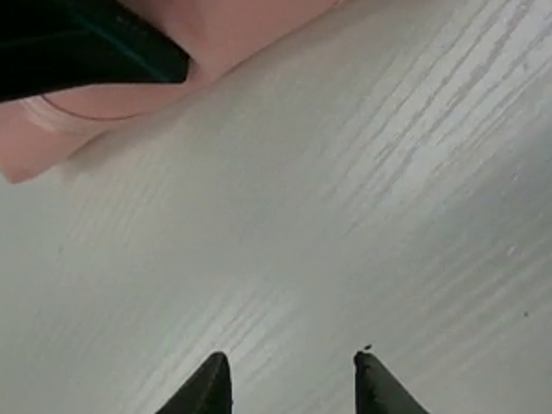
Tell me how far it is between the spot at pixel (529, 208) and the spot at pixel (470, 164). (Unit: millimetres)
Looks like 19 mm.
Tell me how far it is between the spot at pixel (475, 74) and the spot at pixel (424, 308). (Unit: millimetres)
Looks like 65 mm.
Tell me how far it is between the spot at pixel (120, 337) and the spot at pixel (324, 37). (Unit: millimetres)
Looks like 154 mm.
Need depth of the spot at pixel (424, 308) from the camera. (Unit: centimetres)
It's roughly 20.2 cm from the lens.
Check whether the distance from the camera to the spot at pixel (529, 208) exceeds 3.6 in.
yes
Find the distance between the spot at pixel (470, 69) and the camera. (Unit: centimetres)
It's about 18.6 cm away.
